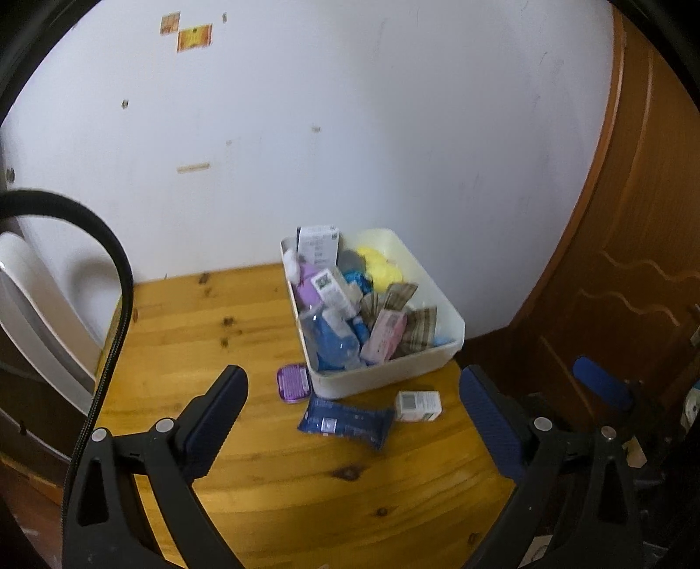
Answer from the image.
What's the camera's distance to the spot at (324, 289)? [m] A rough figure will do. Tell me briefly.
Roughly 0.40 m.
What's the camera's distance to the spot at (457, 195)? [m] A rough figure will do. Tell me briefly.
Roughly 0.57 m.
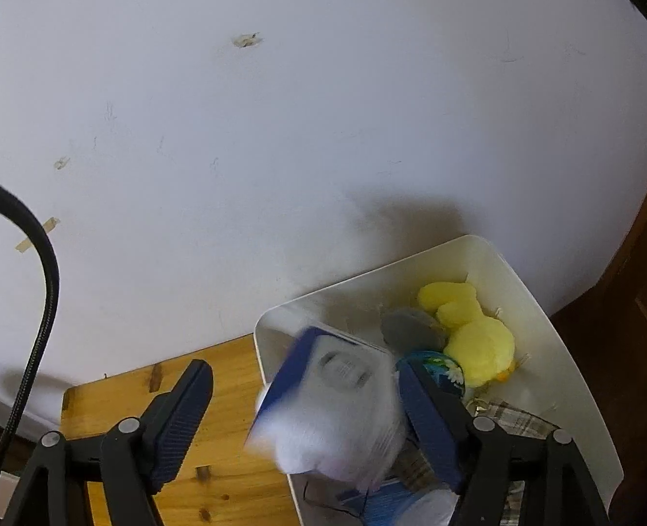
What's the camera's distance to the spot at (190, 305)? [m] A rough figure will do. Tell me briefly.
Roughly 0.31 m.
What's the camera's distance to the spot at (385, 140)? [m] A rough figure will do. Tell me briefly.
Roughly 0.21 m.
